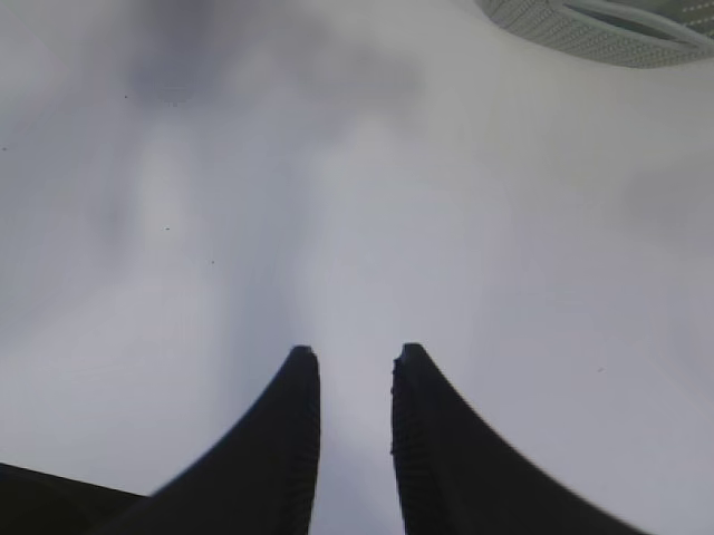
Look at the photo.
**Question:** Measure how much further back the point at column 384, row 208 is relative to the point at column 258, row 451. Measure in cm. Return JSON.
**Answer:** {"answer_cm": 26.2}

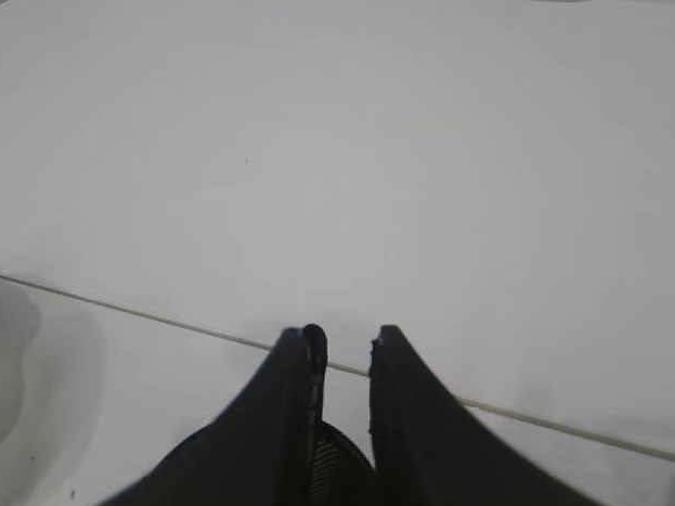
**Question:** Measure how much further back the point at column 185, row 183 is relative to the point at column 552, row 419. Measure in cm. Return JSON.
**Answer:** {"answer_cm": 16.9}

